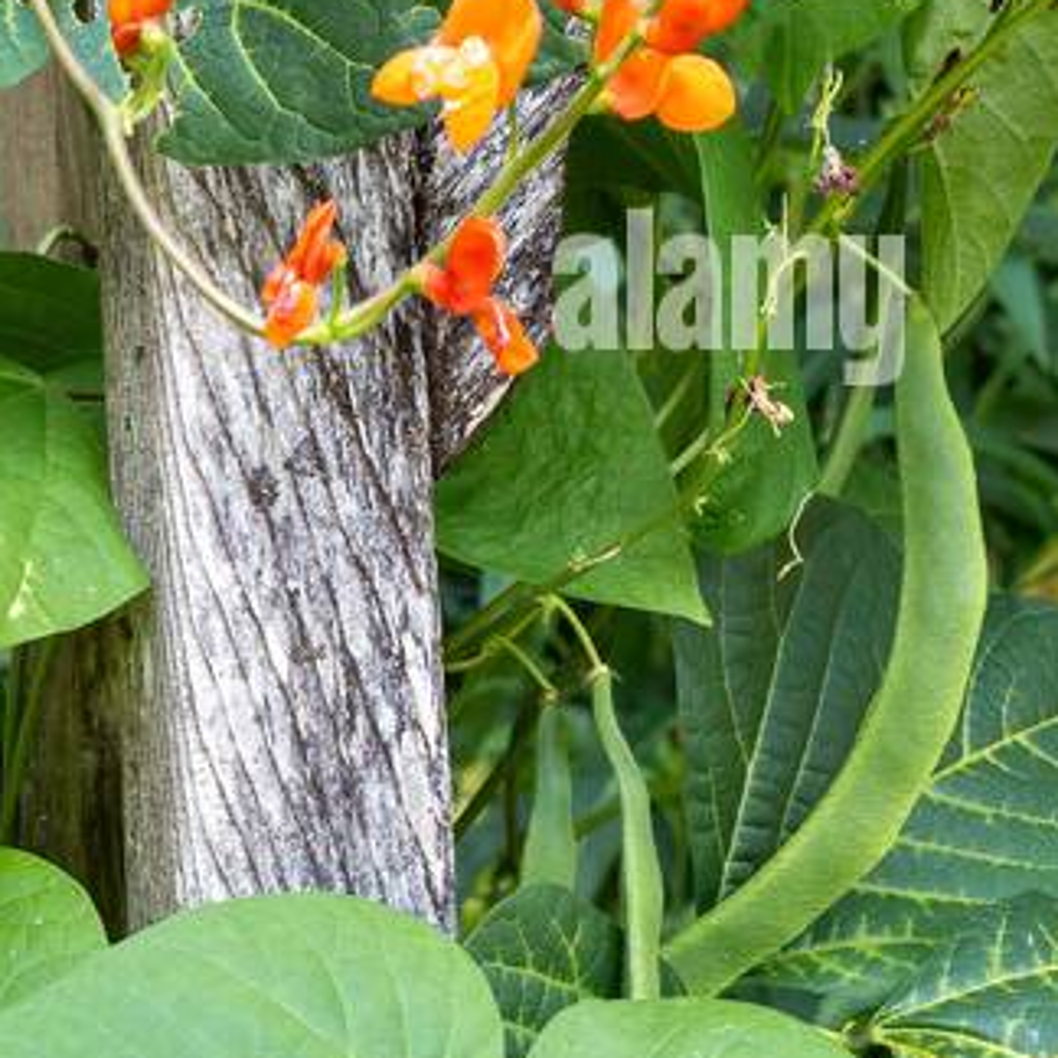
Q1. Depth of the spot at pixel (57,798) from the viewer? Reply in plain English.
A1. I'd say 1.63 m.

Q2. dist the spot at pixel (896,932) to the green bean pod at (896,703)? Reply in plain English.
A2. 0.08 m or so.

Q3. Tell me the distance from the camera to the green bean pod at (896,703). Reply in plain English.
A3. The green bean pod at (896,703) sits about 1.63 m away.

Q4. Less than 0.7 m from the camera: is that where the spot at pixel (311,530) is? (Y/N)
A4. N

Q5. Need depth of the spot at pixel (896,932) from the camera. Reply in plain English.
A5. Roughly 1.67 m.

Q6. Range to the spot at pixel (948,912)? Reply in plain English.
A6. The spot at pixel (948,912) sits about 1.68 m away.

